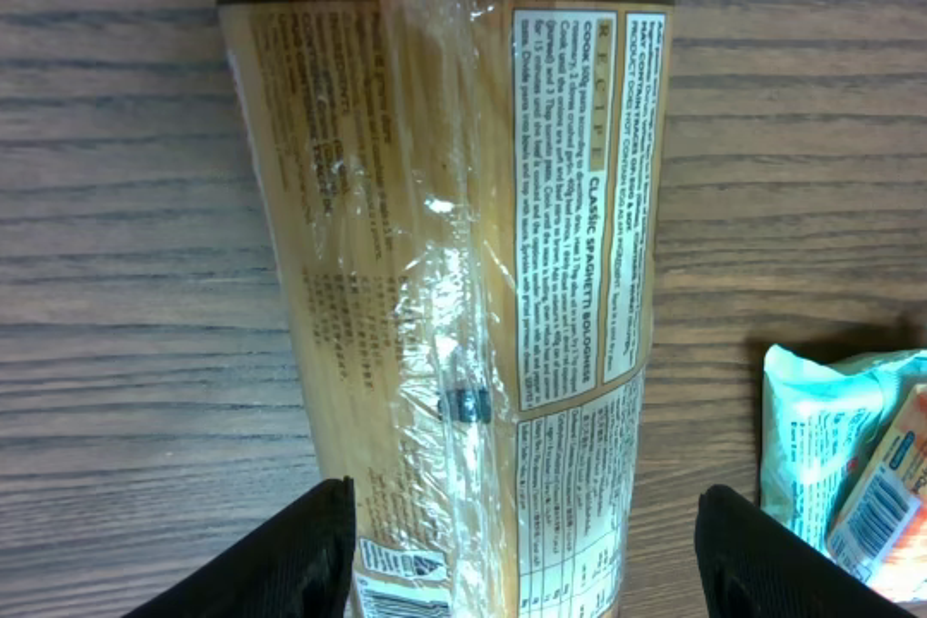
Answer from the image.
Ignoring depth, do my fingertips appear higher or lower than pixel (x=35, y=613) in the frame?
Higher.
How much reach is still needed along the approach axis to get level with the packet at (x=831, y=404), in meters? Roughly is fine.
Around 0.06 m.
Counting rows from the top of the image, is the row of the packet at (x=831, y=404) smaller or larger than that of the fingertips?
Smaller.
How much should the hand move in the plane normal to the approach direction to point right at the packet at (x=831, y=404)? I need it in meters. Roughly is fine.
Right by 0.09 m, down by 0.02 m.
